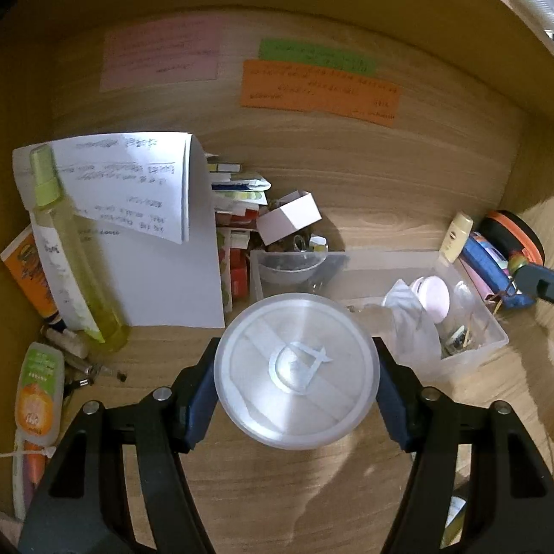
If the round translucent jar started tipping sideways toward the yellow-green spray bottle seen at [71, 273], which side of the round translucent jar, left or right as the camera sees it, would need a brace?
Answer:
left
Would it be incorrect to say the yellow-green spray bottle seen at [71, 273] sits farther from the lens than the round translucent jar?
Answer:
no
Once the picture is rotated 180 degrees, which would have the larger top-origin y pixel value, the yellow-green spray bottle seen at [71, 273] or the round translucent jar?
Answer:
the yellow-green spray bottle
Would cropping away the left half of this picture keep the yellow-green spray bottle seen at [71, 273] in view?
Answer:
no
